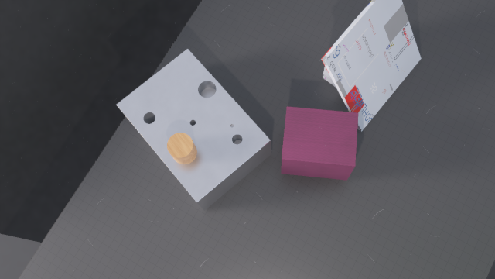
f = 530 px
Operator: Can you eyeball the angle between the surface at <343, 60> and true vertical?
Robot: ~32 deg
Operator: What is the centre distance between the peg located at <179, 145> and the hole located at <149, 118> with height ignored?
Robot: ~0.073 m
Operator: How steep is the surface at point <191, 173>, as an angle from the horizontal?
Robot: ~0 deg
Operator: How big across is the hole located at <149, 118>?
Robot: ~0.017 m
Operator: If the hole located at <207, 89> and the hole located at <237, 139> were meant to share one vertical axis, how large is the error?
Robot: ~0.087 m
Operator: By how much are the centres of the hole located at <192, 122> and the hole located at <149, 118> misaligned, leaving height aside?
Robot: ~0.063 m
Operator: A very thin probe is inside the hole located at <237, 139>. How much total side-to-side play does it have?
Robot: ~0.015 m
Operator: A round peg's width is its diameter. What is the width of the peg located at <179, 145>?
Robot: ~0.035 m
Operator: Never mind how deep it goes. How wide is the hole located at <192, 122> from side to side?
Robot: ~0.008 m
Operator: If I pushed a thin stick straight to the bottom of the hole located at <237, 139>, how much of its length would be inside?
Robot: ~0.027 m
